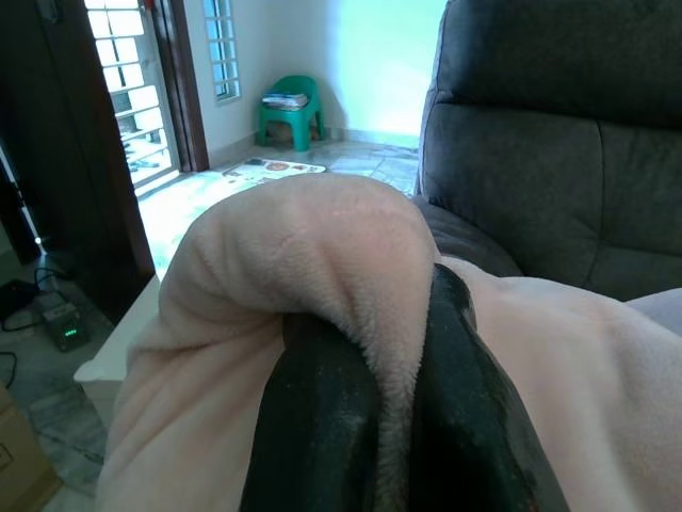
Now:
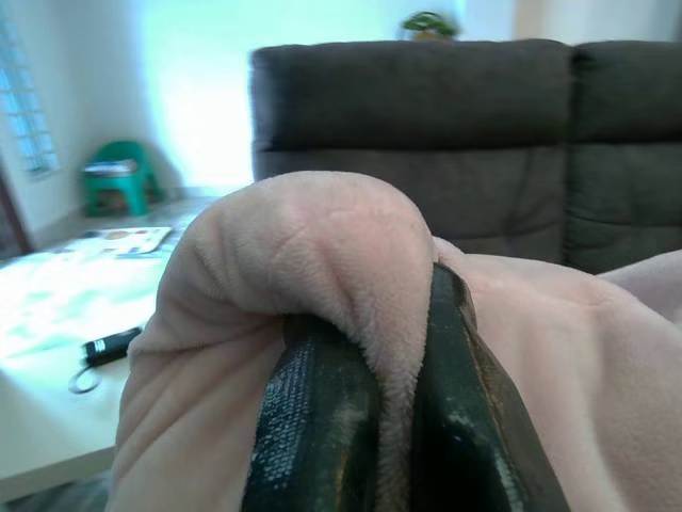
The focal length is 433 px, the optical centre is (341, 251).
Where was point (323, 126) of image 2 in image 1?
[522, 80]
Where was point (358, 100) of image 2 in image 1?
[580, 49]
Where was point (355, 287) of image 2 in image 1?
moved
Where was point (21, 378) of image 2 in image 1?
hidden
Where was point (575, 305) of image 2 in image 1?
moved
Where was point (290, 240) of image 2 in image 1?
moved
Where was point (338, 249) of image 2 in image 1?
moved
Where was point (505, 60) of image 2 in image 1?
out of view
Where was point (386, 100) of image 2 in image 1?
[621, 52]
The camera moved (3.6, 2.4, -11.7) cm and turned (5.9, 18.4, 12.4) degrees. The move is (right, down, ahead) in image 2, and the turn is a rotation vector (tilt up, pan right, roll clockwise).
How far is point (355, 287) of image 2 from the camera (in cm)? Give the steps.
Same point in image 1: it moved, so can't triangulate
Depth by eye ~ 6.2 cm
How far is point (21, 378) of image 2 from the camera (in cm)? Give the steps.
Same point in image 1: hidden, so can't triangulate
Depth by eye ~ 88.4 cm
